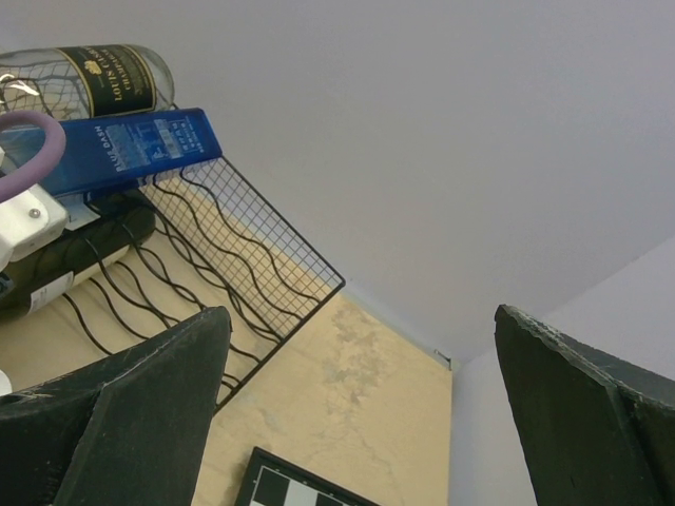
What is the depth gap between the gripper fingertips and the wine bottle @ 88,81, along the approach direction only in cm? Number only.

32.2

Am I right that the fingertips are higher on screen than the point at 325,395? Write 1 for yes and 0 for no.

1

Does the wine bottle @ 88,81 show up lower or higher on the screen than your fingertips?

higher

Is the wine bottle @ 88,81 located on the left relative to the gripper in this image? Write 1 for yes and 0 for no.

1

